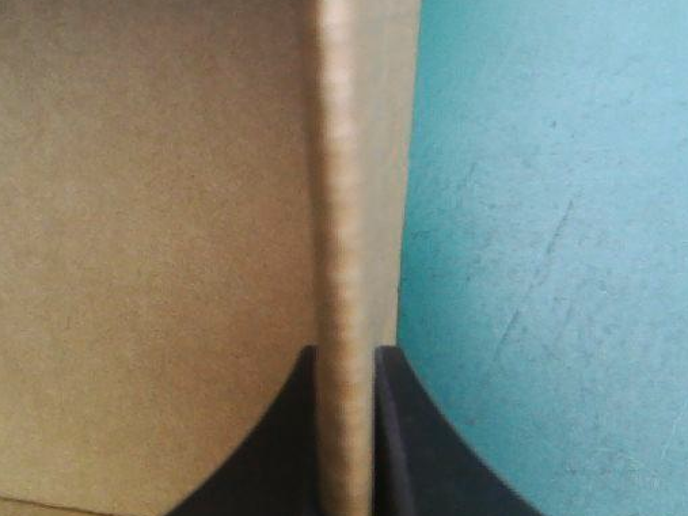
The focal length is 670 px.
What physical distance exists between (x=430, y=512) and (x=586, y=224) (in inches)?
9.90

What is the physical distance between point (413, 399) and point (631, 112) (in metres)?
0.253

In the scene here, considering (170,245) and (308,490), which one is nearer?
(308,490)

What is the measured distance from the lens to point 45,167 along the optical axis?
0.159 m

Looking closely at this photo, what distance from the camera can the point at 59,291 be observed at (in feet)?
0.561

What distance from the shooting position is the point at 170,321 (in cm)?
17.4

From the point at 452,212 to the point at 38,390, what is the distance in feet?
0.635

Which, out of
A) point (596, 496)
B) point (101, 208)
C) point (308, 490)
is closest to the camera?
point (308, 490)

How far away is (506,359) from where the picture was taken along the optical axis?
0.296 m

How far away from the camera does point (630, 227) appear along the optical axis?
296 mm

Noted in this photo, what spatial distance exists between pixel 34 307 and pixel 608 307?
0.226 metres

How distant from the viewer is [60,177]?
16.0cm

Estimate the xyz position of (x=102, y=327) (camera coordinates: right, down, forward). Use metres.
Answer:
(-0.062, 0.018, 0.175)

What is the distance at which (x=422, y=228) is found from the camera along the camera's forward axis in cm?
31.4

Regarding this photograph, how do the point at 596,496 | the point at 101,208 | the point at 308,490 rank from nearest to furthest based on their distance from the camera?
the point at 308,490 < the point at 101,208 < the point at 596,496

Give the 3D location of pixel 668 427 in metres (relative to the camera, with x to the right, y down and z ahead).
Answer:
(0.132, 0.068, 0.279)

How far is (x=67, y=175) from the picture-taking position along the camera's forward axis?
16.0cm

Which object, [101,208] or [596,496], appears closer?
[101,208]

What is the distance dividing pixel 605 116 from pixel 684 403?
0.129 m

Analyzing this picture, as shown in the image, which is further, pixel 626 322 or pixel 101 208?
pixel 626 322

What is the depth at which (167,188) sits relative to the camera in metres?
0.160

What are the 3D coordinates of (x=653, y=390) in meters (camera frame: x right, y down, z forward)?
(0.128, 0.054, 0.283)

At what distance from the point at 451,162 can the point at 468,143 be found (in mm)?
12
